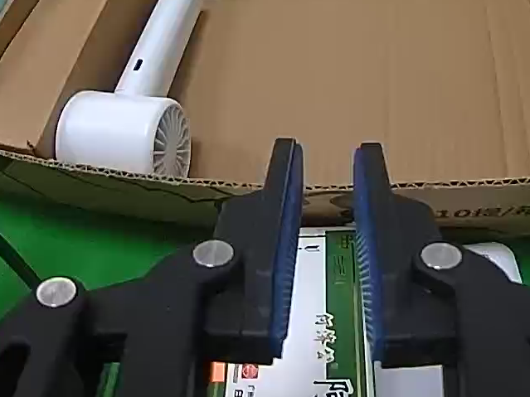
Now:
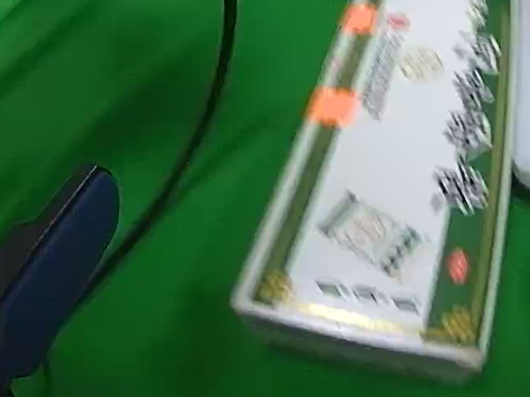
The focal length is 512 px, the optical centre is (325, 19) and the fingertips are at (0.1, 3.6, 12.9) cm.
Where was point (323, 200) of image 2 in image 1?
out of view
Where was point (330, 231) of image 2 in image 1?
out of view
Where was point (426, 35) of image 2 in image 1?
[279, 389]
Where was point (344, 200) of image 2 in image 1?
out of view
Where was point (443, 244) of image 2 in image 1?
out of view
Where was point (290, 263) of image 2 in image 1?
out of view
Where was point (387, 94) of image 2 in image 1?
out of view
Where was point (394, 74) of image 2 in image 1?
out of view
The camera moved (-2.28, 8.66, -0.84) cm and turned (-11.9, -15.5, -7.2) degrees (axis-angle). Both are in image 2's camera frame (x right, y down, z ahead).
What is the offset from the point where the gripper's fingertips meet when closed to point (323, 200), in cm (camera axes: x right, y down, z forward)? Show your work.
Same point in image 1: out of view, so can't triangulate
Depth by eye ≈ 13.0 cm
Right of the camera ≈ 0.0 cm
Down from the camera ≈ 4.8 cm
From the fingertips = (right, down, depth) - fingertips = (0.0, 4.8, 13.0) - (0.1, 3.6, 12.9) = (-0.1, 1.2, 0.1) cm
Between the fingers? maybe
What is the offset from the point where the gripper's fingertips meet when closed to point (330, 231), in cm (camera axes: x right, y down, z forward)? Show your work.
Same point in image 1: out of view, so can't triangulate
Depth by eye ≈ 12.3 cm
Right of the camera ≈ 0.1 cm
Down from the camera ≈ 5.4 cm
From the fingertips = (right, down, depth) - fingertips = (0.1, 5.4, 12.3) - (0.1, 3.6, 12.9) = (0.0, 1.8, -0.6) cm
Between the fingers? maybe
